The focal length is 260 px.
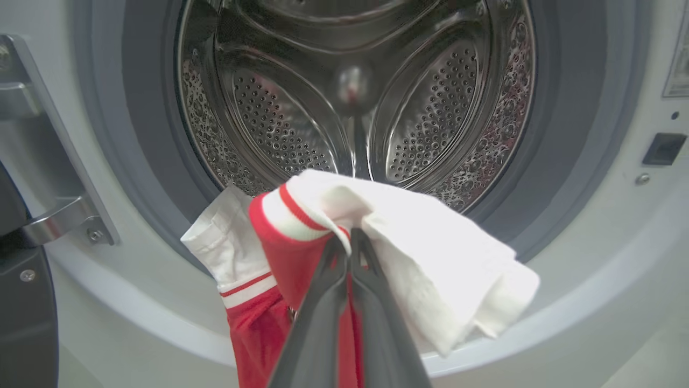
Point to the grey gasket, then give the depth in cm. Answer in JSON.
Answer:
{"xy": [560, 162], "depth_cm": 17.2}

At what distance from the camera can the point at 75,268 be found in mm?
195

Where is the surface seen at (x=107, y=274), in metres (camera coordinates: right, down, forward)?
(-0.191, 0.053, 0.209)

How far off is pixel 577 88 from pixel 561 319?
0.604ft

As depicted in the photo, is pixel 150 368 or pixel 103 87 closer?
pixel 103 87

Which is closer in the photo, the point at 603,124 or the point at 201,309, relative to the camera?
the point at 603,124

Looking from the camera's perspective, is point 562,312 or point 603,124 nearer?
point 603,124

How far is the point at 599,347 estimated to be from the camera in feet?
0.774

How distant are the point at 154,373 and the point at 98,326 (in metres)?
0.079

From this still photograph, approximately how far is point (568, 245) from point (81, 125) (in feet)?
1.101

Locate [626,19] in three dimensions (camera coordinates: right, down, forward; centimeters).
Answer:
(15.1, -10.2, 12.8)

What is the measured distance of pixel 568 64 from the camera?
0.164 m

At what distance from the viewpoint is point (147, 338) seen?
9.10 inches

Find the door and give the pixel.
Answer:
[25, 324]

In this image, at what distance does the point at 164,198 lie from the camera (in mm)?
181

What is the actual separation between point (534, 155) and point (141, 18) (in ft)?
0.870

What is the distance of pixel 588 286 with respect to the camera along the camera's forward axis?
8.12 inches

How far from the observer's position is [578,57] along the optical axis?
0.517ft

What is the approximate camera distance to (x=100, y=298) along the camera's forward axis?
0.677 ft
